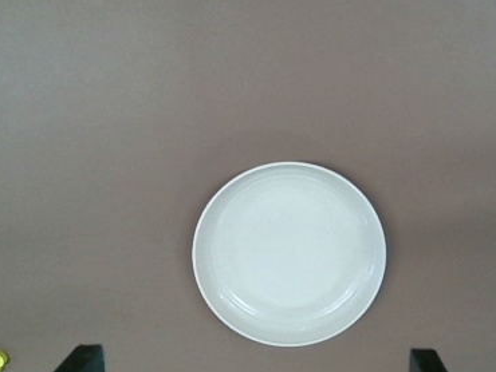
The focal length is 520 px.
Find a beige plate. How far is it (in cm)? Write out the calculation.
Pixel: (290, 253)
Edge pixels: (192, 254), (386, 254)
Size in pixels = 386 − 192 = 194 px
Actual size ≈ 20.1 cm
Depth = focal length × actual size / size in pixels = 520 × 20.1 / 194 = 53.9 cm
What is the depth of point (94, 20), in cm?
51.1
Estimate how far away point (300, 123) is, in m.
0.531
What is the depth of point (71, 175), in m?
0.539
